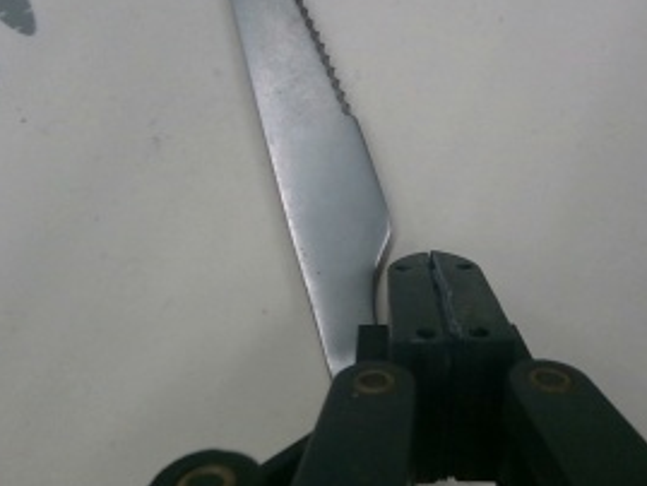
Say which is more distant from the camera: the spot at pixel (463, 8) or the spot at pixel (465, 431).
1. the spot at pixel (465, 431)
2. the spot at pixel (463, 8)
2

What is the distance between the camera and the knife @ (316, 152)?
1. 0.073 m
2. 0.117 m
2

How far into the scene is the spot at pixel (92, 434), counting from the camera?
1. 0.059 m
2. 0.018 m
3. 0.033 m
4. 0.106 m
4

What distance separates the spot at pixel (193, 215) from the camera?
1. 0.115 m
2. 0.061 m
1

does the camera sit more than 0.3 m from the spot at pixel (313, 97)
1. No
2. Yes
1

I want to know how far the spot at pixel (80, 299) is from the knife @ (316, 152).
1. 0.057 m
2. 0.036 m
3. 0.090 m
1

